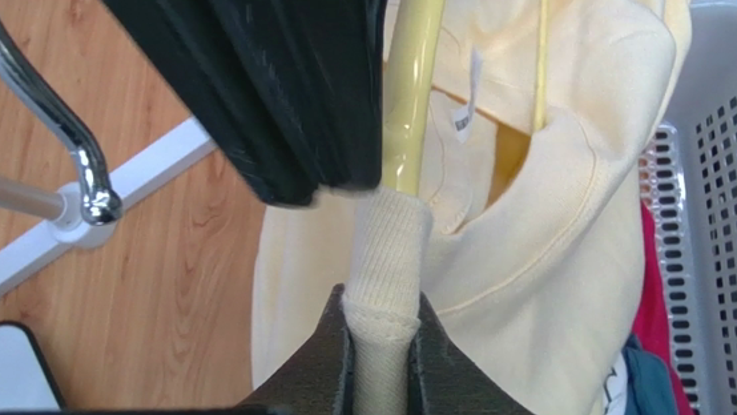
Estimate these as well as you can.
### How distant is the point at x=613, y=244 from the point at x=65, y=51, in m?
Straight line: 0.591 meters.

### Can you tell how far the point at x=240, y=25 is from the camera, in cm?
I'd say 7.4 centimeters.

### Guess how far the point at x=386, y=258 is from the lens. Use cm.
The depth is 10.8 centimeters.

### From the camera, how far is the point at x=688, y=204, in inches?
Looks like 15.1 inches.

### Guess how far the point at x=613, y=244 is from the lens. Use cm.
21.1 centimeters, roughly.

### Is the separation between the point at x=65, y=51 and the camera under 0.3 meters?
no

